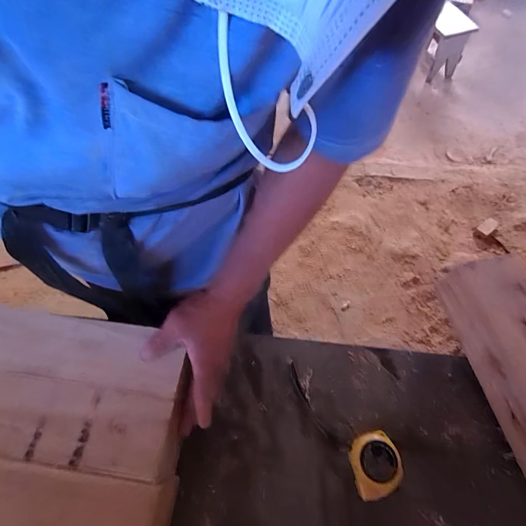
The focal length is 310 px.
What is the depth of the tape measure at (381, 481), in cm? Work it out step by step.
Edges: (367, 431), (384, 498)
Physical size ≈ 7.9 cm
Size in the image = √((384 - 367)² + (498 - 431)²) = 69 px
Distance from the camera = focal length × physical size / size in the image = 310 × 7.9 / 69 = 35.5 cm
